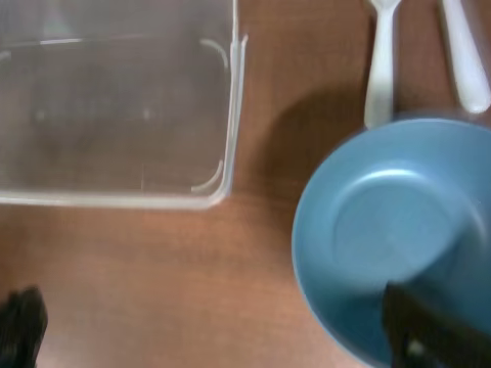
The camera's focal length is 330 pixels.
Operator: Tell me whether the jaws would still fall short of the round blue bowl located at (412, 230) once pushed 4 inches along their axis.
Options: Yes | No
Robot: Yes
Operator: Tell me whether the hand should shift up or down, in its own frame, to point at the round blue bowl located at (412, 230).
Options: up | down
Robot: down
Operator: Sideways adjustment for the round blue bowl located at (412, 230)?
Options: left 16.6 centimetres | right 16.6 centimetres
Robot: right 16.6 centimetres
